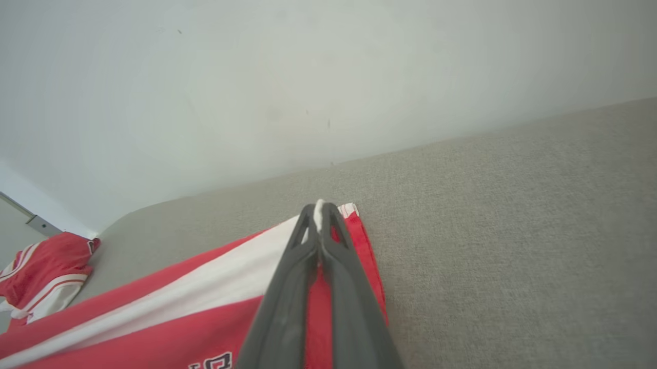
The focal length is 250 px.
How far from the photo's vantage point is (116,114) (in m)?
0.572

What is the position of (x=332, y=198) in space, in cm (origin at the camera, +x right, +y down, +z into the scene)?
(0.3, -0.8, 32.4)

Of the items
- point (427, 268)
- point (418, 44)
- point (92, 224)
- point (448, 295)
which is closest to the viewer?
point (448, 295)

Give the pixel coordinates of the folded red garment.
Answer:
(41, 277)

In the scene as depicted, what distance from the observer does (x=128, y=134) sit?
607 millimetres

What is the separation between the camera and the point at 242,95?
0.486 m

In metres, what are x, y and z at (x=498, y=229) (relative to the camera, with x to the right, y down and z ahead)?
(0.142, 0.021, 0.210)

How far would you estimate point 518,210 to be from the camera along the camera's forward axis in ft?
0.709

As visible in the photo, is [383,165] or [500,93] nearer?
[383,165]

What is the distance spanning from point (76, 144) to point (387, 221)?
2.900ft

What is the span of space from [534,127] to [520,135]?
23 mm

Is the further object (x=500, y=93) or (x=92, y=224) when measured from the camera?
(x=92, y=224)

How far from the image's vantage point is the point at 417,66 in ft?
1.319

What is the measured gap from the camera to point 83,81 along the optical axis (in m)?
0.527

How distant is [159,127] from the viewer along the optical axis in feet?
1.887

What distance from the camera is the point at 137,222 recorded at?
504mm

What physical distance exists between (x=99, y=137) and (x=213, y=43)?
0.462 meters

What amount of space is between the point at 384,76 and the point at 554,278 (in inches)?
14.68
